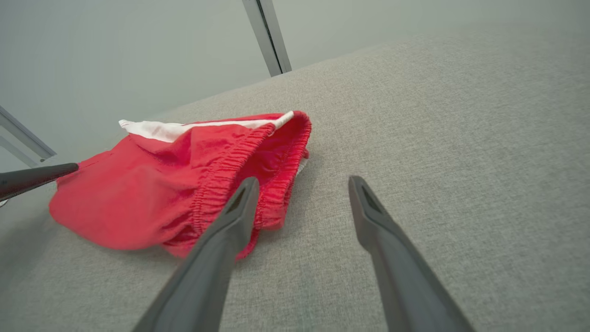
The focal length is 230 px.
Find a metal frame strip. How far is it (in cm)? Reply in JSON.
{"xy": [267, 37], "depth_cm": 67.2}
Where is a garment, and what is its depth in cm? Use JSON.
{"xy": [175, 184], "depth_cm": 15.9}
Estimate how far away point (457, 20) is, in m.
0.636
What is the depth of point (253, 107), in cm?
31.4
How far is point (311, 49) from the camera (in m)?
0.692
